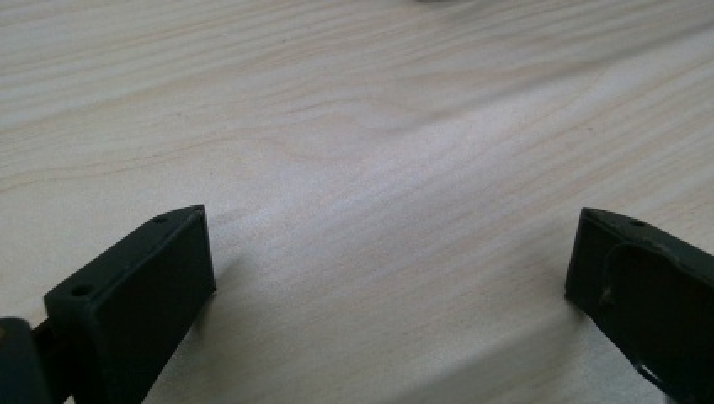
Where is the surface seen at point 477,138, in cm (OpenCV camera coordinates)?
(3.9, -2.1, 12.0)

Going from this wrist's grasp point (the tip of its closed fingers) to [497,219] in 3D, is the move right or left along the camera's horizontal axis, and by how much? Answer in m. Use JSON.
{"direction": "right", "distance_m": 0.032}

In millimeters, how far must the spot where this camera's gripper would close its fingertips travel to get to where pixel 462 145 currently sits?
36

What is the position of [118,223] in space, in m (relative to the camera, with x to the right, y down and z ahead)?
(-0.071, 0.006, 0.108)

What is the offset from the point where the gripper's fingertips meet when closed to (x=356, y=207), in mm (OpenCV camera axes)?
(-10, -6, -4)

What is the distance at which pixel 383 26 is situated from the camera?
0.14 meters

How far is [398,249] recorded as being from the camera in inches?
4.08

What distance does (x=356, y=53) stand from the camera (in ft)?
0.45

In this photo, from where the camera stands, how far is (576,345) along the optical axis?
0.09 meters

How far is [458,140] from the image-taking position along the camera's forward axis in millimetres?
120

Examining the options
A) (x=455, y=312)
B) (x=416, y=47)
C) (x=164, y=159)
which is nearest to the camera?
(x=455, y=312)

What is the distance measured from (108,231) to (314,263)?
62mm

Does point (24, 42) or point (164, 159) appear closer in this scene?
point (164, 159)

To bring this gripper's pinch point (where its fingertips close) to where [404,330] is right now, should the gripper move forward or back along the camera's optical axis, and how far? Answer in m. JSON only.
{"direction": "back", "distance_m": 0.019}

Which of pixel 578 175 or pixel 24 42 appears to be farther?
pixel 24 42

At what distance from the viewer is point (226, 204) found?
11.0 cm

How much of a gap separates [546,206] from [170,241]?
0.330ft

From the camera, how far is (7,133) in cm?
12.2

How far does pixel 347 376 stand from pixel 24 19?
0.18m

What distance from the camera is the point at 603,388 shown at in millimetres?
88

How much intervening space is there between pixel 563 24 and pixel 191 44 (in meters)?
0.15

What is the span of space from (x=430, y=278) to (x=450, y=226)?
0.02 metres

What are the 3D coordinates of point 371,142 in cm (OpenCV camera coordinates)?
(0.5, -2.0, 12.0)

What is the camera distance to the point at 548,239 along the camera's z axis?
10.5cm

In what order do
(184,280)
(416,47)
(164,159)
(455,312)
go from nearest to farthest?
1. (184,280)
2. (455,312)
3. (164,159)
4. (416,47)

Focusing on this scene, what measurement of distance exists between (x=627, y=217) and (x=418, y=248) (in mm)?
49
